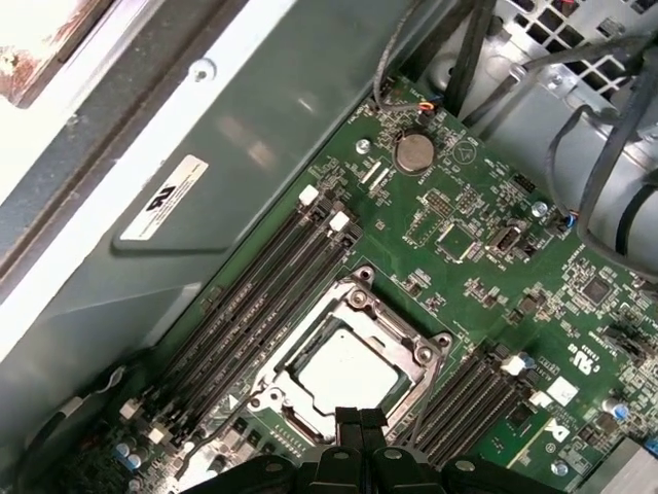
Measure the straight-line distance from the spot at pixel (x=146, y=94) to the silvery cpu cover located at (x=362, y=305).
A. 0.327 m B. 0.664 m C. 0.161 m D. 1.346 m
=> C. 0.161 m
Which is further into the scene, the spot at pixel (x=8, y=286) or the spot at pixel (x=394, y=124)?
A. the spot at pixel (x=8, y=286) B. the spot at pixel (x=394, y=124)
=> B. the spot at pixel (x=394, y=124)
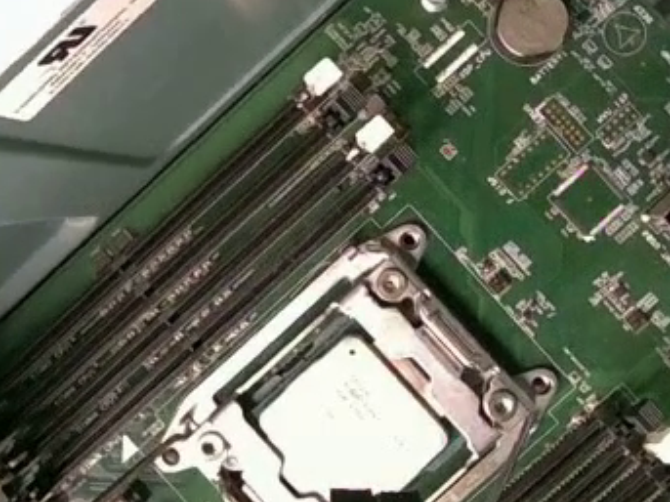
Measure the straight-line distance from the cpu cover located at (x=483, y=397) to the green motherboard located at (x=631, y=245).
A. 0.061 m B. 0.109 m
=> A. 0.061 m
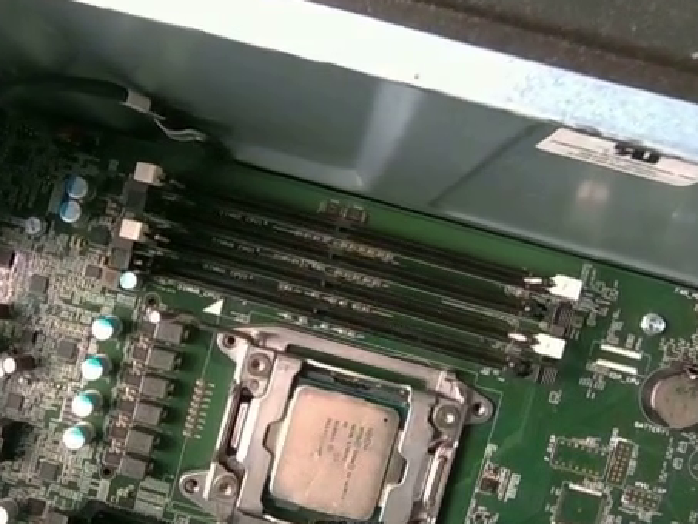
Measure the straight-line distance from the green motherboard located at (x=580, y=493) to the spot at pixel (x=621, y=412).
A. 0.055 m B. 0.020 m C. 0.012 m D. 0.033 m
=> D. 0.033 m
